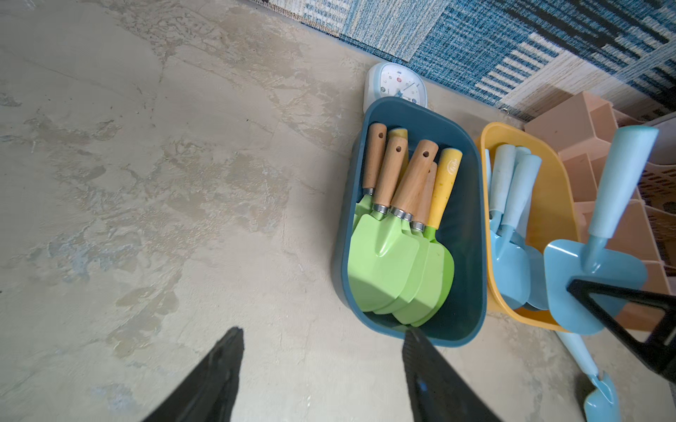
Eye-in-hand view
1. Can you tell how far the dark blue bin at [451, 328] is from the camera in inches?
about 9.6 inches
2. does the yellow bin at [552, 211] fall within 10 inches of gripper tips
no
3. lateral delta fingertips to the dark blue bin at [451, 328]
Answer in inches.
right: 5.0 inches
